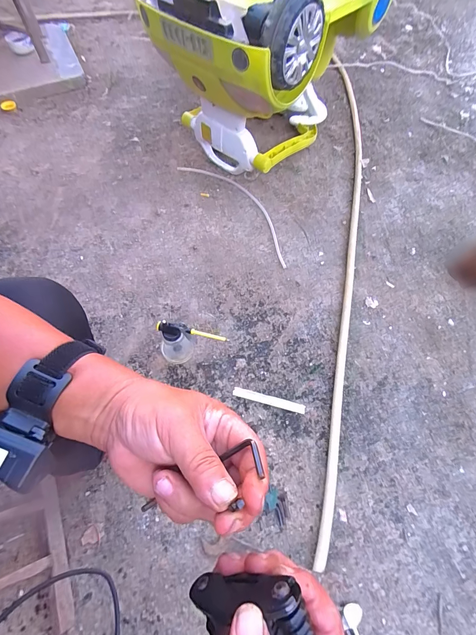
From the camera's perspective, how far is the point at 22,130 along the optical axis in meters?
1.380

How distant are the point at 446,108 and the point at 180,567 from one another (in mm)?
1585

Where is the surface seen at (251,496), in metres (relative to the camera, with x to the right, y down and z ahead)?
(0.008, 0.106, 0.178)

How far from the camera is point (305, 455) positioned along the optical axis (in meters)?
0.669

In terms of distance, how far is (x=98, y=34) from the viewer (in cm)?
179.2

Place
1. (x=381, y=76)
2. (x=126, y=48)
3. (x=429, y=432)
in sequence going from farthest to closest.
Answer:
(x=126, y=48)
(x=381, y=76)
(x=429, y=432)

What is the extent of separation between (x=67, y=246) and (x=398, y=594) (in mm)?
1209

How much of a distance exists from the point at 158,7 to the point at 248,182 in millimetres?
489

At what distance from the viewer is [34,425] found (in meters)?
0.242

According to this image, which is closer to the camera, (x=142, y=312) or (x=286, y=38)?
(x=286, y=38)

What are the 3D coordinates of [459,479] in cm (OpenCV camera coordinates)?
(46.4, 34.0, 63.3)

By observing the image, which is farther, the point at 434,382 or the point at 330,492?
the point at 434,382

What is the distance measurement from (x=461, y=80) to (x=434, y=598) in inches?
62.20

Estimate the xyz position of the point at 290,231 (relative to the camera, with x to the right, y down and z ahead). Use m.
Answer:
(0.164, -0.270, 0.949)

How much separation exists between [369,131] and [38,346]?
1244 mm

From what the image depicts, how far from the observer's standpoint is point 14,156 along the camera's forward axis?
1.240 m

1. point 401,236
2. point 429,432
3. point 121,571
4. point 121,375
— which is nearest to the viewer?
point 121,375

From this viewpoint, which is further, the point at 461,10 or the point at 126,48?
the point at 126,48

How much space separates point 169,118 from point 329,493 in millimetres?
1439

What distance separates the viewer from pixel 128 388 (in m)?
0.246

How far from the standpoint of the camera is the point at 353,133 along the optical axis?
3.489ft

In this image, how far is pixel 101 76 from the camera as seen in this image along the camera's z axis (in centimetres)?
152.9

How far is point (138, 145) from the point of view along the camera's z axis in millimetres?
1217
